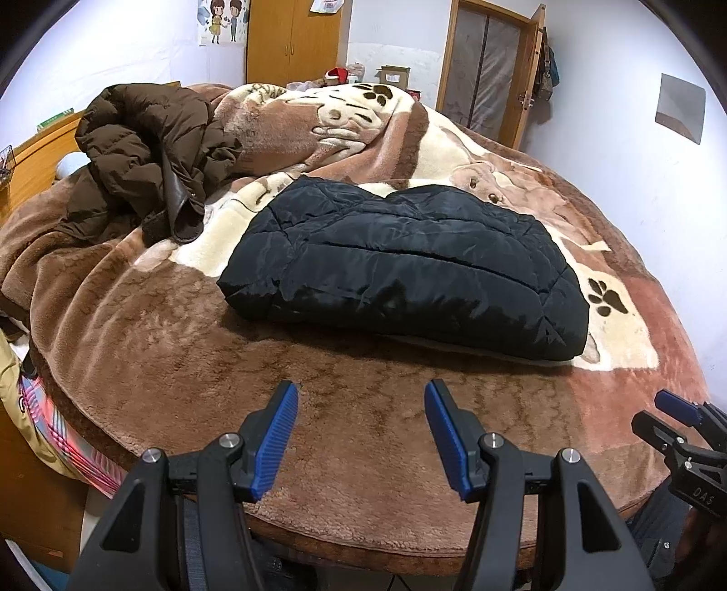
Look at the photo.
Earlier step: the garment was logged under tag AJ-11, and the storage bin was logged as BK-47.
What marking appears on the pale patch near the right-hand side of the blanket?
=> A dark paw print
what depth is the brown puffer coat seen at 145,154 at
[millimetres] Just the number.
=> 396
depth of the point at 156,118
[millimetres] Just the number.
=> 364
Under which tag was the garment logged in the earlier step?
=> The garment was logged under tag AJ-11.
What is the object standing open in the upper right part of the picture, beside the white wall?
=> It is a door with a wooden frame.
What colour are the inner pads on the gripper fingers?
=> Blue
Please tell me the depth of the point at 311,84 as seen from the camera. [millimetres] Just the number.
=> 1512
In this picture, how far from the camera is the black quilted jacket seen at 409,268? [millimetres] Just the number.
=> 285
